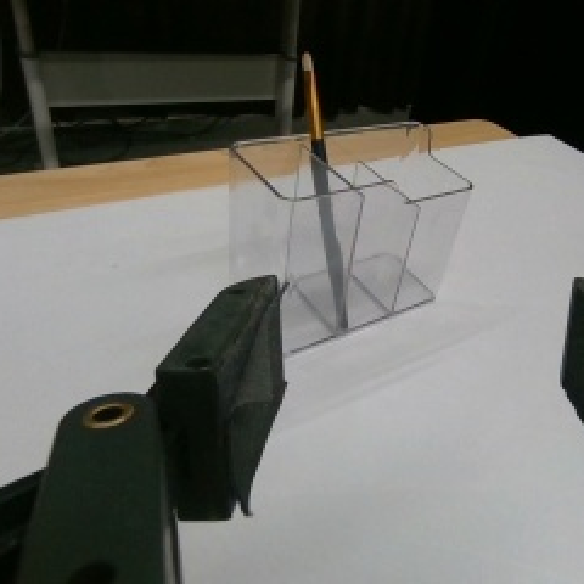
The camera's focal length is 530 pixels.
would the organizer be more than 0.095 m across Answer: yep
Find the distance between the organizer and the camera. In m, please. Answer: 0.256 m
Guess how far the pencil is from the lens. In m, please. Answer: 0.267 m
